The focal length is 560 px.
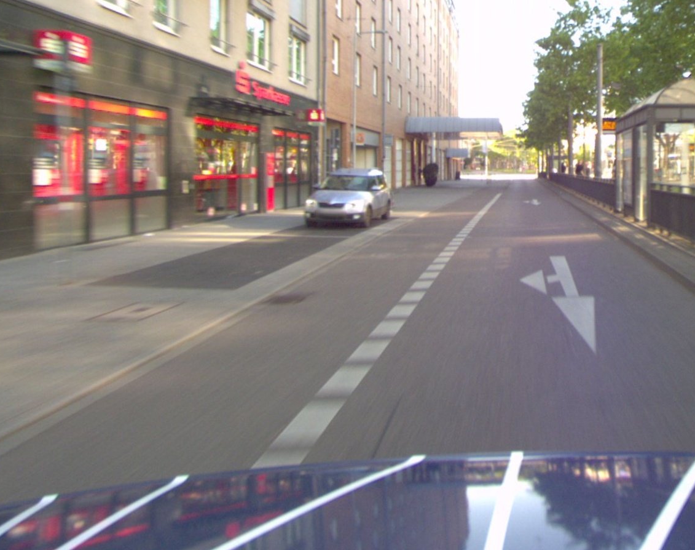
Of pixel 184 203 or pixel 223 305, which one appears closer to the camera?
pixel 223 305

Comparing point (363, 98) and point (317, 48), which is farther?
point (363, 98)

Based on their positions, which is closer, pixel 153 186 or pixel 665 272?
pixel 665 272

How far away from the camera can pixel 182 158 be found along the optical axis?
51.0ft

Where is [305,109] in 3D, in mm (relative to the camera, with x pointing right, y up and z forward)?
(-1527, 6495, 22832)

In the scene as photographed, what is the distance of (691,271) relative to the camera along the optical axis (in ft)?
21.6

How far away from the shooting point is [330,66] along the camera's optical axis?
2515 centimetres

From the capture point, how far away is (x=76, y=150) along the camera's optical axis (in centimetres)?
1263

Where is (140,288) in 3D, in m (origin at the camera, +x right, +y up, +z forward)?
(-2.70, -0.09, 9.32)

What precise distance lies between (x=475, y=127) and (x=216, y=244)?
31.8m

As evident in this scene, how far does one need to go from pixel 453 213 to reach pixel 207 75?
31.0ft

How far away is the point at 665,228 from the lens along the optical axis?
9.10 metres

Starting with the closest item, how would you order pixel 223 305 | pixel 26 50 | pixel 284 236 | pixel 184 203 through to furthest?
pixel 223 305 → pixel 26 50 → pixel 284 236 → pixel 184 203

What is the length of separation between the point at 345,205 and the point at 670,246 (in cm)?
847

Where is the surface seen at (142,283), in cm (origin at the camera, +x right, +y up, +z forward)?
(-280, -2, 974)

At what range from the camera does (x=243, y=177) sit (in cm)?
1873

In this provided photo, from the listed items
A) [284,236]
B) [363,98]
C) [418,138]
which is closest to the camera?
[284,236]

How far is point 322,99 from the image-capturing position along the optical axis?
24.4m

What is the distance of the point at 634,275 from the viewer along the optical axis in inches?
290

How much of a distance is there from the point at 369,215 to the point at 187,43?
621 centimetres

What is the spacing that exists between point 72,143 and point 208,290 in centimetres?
585

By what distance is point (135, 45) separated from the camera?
529 inches

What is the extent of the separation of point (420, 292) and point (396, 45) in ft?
112
